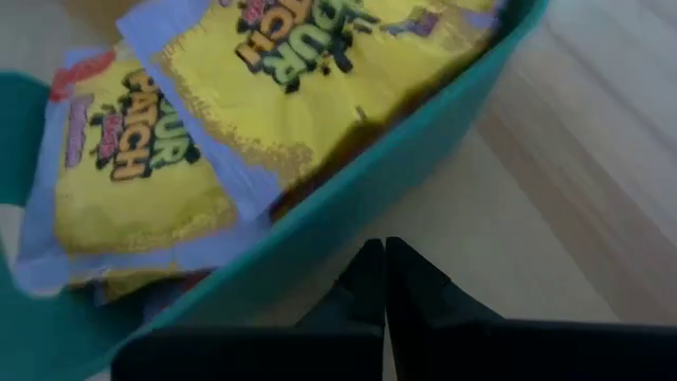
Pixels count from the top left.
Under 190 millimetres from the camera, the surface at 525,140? yes
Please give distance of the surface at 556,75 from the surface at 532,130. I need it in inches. It comes to 1.1 inches.
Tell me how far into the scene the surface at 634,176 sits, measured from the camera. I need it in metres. Maybe 0.115 metres.
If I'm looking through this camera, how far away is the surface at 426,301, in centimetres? Approximately 6.5 centimetres.
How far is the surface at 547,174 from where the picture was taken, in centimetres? About 12.0 centimetres.
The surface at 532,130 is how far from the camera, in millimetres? About 127 millimetres from the camera.
